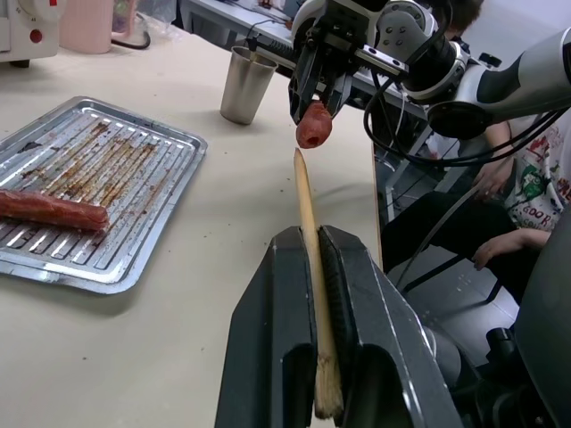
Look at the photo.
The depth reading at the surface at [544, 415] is 11.2 inches.
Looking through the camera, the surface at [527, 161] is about 48.0 inches away.
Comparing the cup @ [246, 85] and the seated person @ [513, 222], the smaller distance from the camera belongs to the cup.
